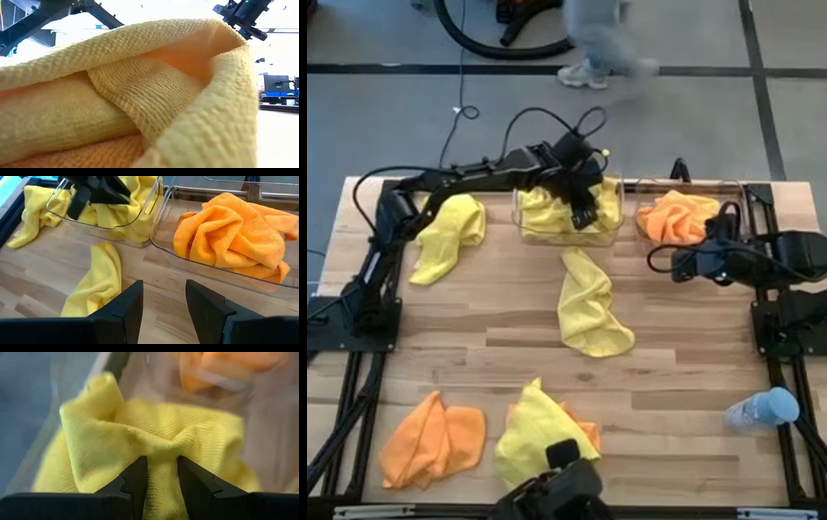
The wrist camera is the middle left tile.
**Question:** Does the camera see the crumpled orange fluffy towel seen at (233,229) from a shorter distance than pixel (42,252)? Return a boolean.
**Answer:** True

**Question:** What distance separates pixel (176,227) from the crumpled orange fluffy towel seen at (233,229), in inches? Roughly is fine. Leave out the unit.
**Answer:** 6

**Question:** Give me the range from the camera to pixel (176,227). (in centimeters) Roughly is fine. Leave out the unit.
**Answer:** 36

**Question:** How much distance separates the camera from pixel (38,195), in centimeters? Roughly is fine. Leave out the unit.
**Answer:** 47

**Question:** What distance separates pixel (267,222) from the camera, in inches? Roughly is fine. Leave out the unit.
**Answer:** 10

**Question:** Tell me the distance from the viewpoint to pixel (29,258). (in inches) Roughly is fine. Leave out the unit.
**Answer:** 18

